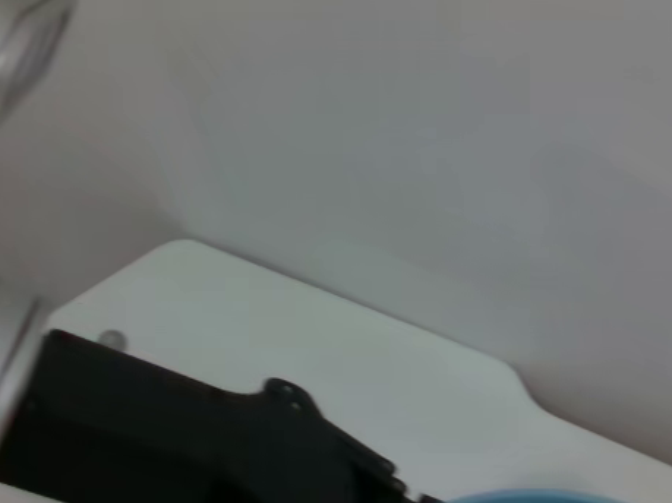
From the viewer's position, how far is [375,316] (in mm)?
615

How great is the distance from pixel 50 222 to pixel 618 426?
2.335 ft

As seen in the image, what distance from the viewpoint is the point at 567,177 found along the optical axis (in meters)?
0.413

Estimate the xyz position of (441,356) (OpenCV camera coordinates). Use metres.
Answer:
(0.067, 0.066, 0.559)

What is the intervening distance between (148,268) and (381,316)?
0.251m

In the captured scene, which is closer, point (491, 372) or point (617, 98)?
point (617, 98)

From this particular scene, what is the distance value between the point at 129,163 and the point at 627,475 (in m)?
0.503

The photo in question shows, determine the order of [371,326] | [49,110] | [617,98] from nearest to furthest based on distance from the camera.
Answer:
[617,98]
[371,326]
[49,110]

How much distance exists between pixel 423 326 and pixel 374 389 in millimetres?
61

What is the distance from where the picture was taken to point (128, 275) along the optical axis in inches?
30.34

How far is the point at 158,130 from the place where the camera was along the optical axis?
0.702 metres

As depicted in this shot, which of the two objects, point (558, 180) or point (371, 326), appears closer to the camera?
point (558, 180)

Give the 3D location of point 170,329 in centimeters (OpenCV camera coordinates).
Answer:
(-12.6, 6.0, 67.5)

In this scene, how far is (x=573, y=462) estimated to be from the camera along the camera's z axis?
455 millimetres

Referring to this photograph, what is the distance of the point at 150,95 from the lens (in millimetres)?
678

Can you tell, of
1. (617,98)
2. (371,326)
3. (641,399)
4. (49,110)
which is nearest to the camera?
(617,98)

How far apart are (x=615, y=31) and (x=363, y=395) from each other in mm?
281

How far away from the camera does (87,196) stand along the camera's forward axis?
88.1 cm

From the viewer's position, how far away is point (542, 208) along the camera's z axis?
436mm

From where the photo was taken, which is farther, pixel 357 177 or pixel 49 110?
pixel 49 110

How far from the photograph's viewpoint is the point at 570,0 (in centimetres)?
35.7

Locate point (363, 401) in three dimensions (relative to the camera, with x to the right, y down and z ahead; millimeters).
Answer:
(17, 92, 541)

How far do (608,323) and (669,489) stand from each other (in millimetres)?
85
